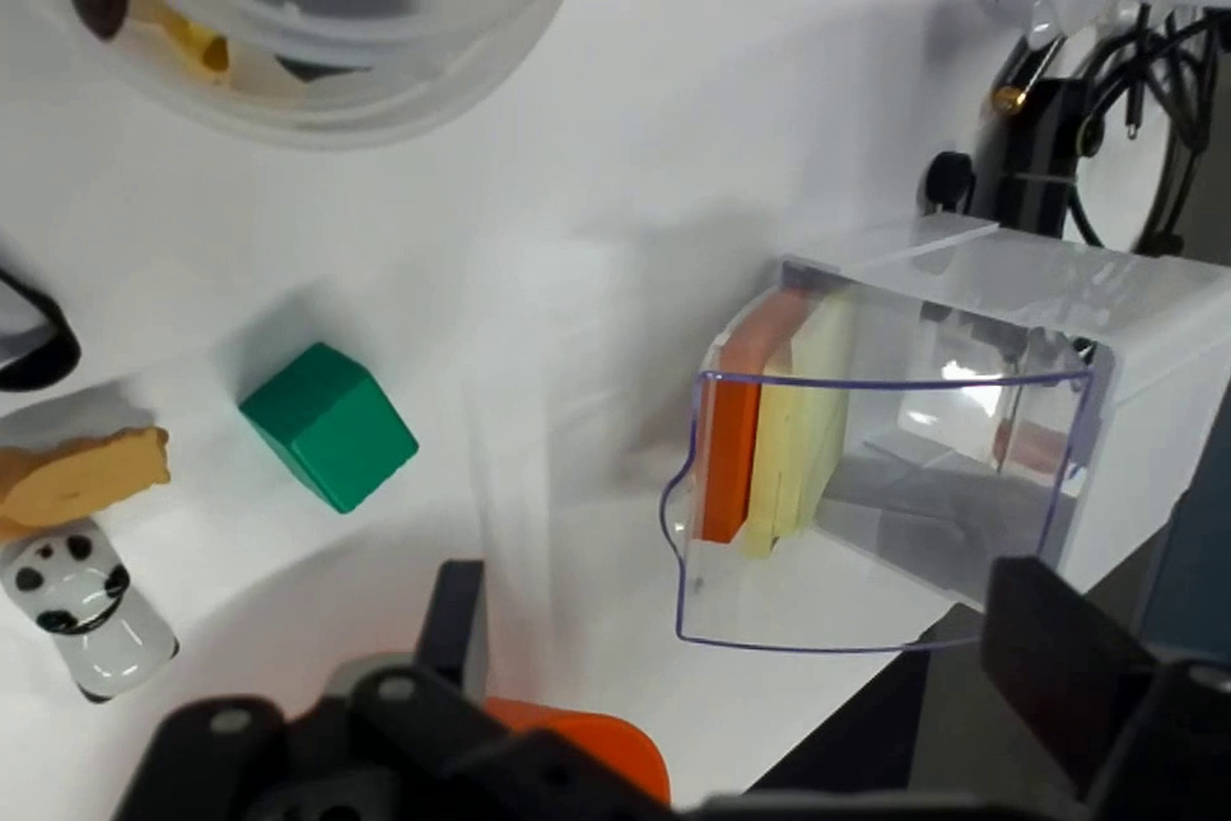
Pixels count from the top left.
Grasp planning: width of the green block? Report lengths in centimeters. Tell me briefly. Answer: The green block: about 4.2 centimetres.
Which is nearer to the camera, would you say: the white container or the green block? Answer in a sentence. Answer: It looks like the green block is nearer.
